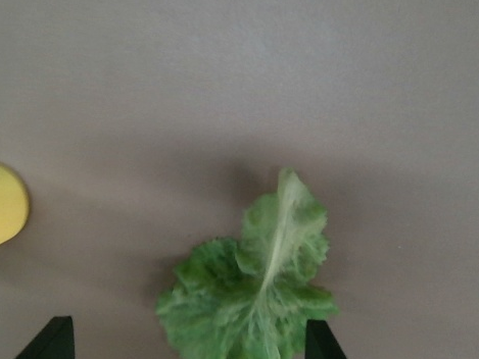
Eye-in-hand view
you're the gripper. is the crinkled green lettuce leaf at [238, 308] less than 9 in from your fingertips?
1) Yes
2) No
1
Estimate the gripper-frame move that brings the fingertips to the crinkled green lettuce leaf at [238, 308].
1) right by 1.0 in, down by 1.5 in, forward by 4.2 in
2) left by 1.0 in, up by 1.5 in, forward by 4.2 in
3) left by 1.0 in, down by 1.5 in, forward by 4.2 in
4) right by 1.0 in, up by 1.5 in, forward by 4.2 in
1
